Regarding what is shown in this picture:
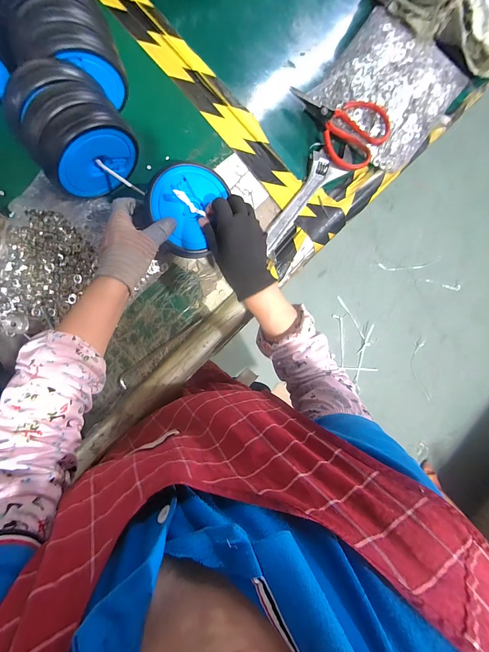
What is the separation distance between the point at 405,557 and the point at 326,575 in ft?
0.17

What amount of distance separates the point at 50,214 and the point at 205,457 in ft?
1.39

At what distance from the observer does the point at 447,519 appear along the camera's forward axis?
0.624ft

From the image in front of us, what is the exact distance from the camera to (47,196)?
42.1 cm

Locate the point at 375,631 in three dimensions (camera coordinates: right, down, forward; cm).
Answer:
(7.1, 16.5, 15.1)

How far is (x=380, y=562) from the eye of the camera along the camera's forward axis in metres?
0.17

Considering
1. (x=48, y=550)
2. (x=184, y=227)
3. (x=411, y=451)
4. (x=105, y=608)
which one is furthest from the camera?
(x=411, y=451)

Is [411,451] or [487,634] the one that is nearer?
[487,634]

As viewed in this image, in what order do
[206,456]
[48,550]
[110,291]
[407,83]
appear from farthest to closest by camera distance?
[407,83] → [110,291] → [206,456] → [48,550]

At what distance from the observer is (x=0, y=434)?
26.4 centimetres

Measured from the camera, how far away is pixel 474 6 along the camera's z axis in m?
0.48

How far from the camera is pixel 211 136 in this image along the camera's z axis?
0.49 m

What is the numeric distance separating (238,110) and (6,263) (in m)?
0.47

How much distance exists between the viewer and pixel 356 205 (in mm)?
524

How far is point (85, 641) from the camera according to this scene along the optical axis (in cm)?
13.6

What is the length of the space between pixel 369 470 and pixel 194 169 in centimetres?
42.6

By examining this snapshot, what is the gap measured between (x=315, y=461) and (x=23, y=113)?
518 mm

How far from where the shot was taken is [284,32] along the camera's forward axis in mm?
523

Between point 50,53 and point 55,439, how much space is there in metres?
0.46

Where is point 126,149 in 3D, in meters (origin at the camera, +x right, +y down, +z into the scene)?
(-0.175, -0.263, 0.401)

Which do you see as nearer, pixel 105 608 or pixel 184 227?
pixel 105 608

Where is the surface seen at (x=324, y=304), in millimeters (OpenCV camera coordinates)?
(370, -99, 1273)

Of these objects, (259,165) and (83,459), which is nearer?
(83,459)
